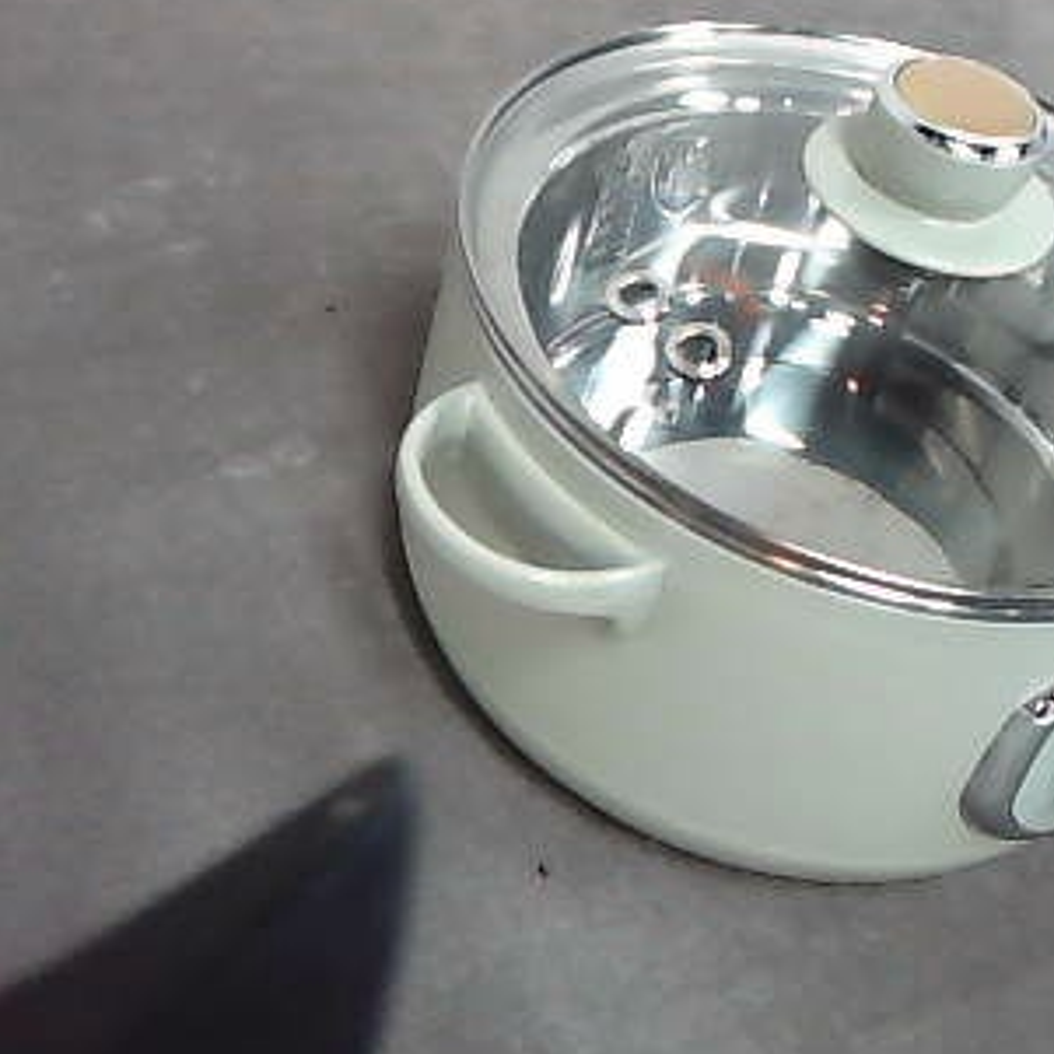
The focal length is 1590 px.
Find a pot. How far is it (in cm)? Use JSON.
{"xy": [852, 442], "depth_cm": 54.2}
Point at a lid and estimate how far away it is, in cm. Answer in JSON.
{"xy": [884, 323], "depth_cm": 51.6}
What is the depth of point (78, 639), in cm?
44.7
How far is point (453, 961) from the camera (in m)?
0.409
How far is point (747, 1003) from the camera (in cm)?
42.1
